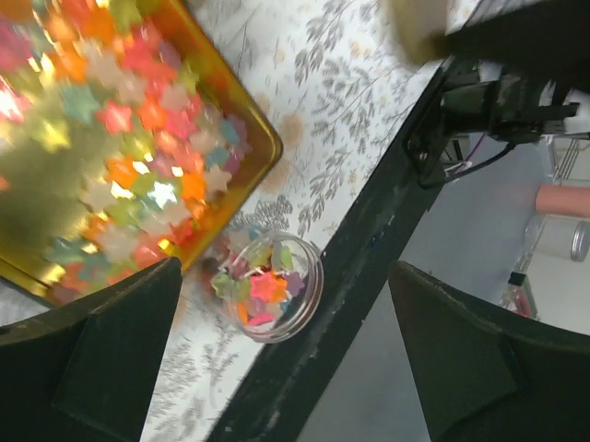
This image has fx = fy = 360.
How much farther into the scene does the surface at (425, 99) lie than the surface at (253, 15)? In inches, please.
Approximately 6.7 inches.
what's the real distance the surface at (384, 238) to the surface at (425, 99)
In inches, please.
Approximately 7.3 inches.
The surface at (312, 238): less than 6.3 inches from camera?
No.
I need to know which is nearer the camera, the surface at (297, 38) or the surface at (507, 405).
The surface at (507, 405).
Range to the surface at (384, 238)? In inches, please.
Approximately 17.7 inches.
